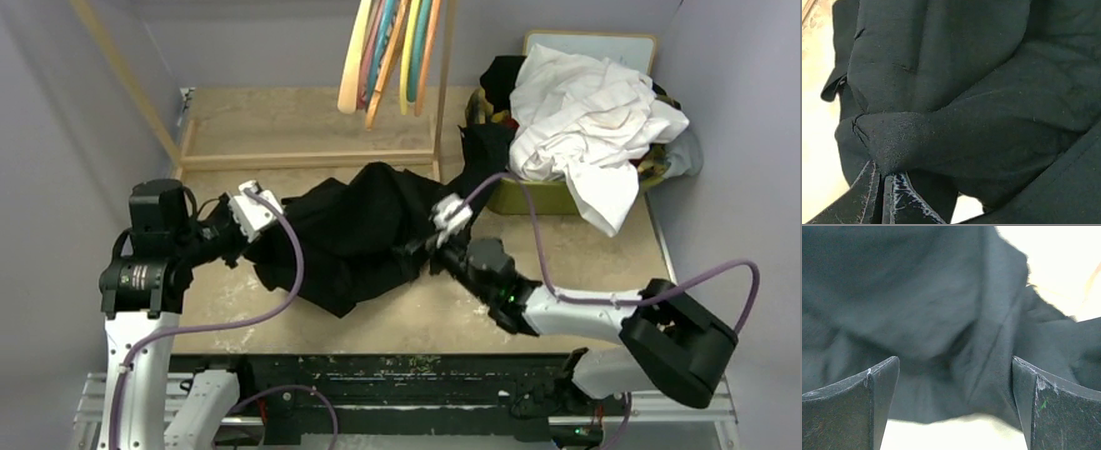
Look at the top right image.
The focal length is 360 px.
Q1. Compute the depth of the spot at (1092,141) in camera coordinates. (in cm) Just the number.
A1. 30.1

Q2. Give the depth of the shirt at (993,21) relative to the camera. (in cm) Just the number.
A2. 27.0

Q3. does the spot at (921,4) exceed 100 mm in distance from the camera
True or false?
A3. True

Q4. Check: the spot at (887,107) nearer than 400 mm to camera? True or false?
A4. True

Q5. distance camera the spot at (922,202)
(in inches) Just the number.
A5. 3.9

